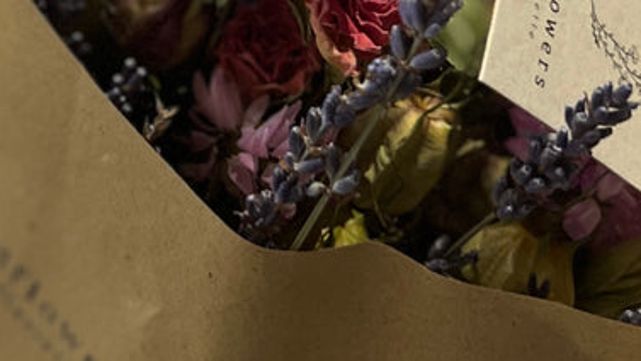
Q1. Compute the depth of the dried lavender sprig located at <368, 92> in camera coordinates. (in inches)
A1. 13.9 inches

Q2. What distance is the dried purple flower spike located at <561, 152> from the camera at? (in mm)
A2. 358 millimeters

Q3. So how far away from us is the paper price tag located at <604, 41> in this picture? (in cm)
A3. 37.4 centimeters

